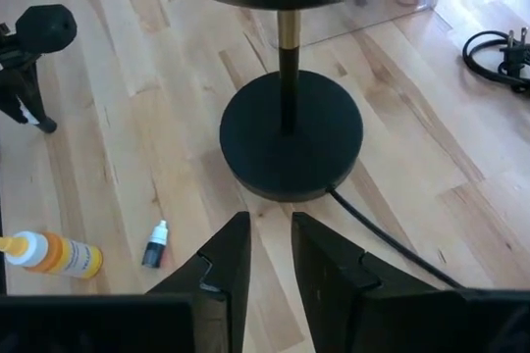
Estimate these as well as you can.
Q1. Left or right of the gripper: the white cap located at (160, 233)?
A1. I'm going with left.

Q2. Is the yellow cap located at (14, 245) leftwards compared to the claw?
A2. yes

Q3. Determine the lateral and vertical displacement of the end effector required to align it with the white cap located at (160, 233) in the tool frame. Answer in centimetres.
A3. In the end effector's frame, pointing the fingers straight at the white cap located at (160, 233) calls for a shift of 10.0 cm left and 11.6 cm down.

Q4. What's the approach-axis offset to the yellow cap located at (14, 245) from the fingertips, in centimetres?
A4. I'd say 11.4 cm.

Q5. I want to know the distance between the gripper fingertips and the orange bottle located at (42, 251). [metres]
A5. I estimate 0.238 m.

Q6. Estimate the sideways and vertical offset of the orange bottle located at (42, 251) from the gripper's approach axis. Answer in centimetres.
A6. The gripper should go 17.9 cm left and 9.5 cm down.

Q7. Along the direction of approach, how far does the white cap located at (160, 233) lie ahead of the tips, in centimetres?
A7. 19.0 cm along the approach axis.

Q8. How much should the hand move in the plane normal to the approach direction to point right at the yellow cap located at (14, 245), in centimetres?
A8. In gripper coordinates, pointing the fingers straight at the yellow cap located at (14, 245) calls for a shift of 19.1 cm left and 8.2 cm down.

